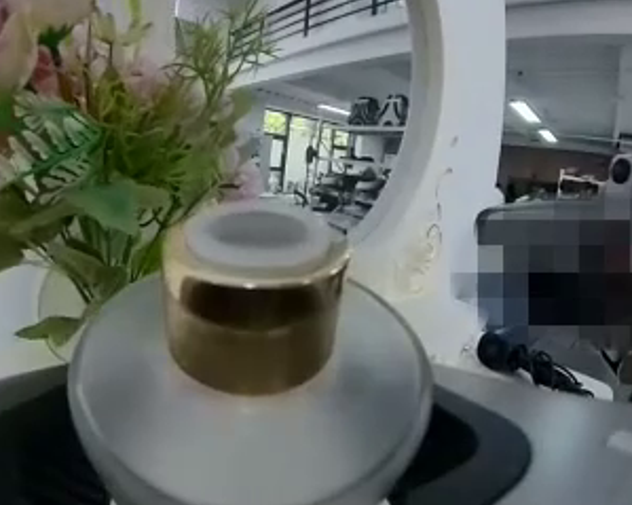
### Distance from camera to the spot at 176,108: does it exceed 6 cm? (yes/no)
yes

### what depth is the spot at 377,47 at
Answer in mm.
3429 mm

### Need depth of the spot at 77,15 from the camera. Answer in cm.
7.3 cm

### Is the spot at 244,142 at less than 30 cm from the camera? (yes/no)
yes

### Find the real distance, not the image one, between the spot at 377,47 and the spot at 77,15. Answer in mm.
4189 mm

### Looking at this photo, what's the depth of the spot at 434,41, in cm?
48.2 cm

